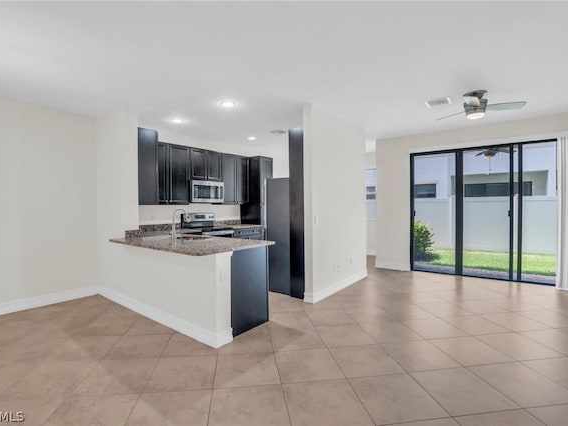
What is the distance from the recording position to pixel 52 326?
10.5 feet

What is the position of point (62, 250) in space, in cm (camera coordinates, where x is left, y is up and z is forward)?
(308, -52, 407)

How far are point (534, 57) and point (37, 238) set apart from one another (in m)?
5.89

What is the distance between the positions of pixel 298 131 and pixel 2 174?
379cm

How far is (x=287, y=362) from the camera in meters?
2.52

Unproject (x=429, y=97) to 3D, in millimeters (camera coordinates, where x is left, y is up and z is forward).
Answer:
(-1801, 1435, 3820)

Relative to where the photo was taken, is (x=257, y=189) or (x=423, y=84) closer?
(x=423, y=84)

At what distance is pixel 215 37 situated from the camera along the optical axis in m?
2.34

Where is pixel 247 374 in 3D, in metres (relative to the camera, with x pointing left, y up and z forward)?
(0.29, -1.26, 2.33)

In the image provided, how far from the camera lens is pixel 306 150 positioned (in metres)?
4.03

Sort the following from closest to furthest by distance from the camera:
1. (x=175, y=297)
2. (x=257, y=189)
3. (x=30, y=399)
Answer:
(x=30, y=399)
(x=175, y=297)
(x=257, y=189)

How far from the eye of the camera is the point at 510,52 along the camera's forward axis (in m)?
2.73

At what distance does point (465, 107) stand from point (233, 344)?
3.82m

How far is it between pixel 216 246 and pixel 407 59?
251 cm

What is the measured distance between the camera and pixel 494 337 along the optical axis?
3.02m

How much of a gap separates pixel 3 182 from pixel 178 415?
3636 millimetres

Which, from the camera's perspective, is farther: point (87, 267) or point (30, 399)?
point (87, 267)

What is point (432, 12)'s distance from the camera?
2.12 metres

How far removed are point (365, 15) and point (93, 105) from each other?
3492 mm

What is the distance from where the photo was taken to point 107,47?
7.96ft

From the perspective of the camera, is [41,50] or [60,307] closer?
[41,50]

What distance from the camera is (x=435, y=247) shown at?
593cm

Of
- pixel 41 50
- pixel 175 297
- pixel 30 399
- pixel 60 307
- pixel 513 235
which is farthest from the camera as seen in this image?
pixel 513 235
